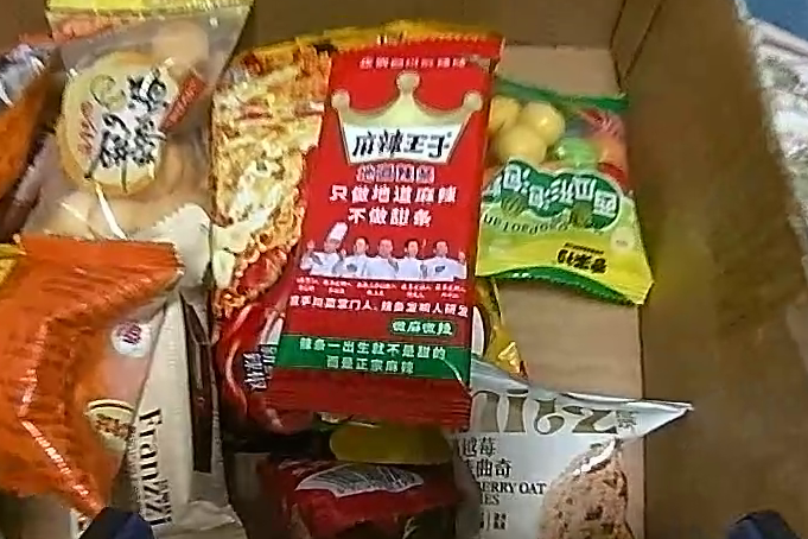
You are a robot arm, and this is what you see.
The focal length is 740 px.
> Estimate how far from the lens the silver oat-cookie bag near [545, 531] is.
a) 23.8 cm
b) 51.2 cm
a)
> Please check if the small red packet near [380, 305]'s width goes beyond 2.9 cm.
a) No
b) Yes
b)
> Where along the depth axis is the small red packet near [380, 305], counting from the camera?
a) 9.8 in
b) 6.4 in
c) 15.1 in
a)
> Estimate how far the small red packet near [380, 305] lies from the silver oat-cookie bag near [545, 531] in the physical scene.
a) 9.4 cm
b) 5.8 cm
a)
